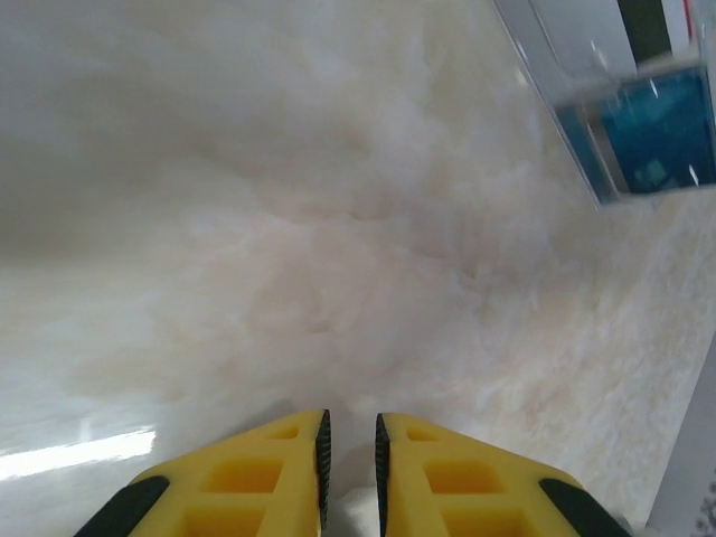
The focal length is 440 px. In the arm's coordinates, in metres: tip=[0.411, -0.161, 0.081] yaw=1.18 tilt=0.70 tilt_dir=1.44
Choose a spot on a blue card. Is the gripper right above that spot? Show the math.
Blue card: pixel (649, 134)
Going straight down, the gripper lands at: (226, 332)
Offset right in the picture ≈ 0.204 m
Offset up in the picture ≈ 0.064 m
Picture right, in the arm's axes = (cos(yaw), sin(yaw)) = (cos(1.18), sin(1.18)) = (0.381, 0.925)
Picture up, in the arm's axes = (-sin(yaw), cos(yaw)) = (-0.925, 0.381)
Move = offset right × picture right + offset up × picture up = 0.204 × (0.381, 0.925) + 0.064 × (-0.925, 0.381) = (0.019, 0.213) m
New position = tip + move = (0.411, -0.161) + (0.019, 0.213) = (0.430, 0.052) m
Distance to move = √(0.019² + 0.213²) = 0.214 m
Lined up (within 0.02 m)? 0.214 ≥ 0.02, so no
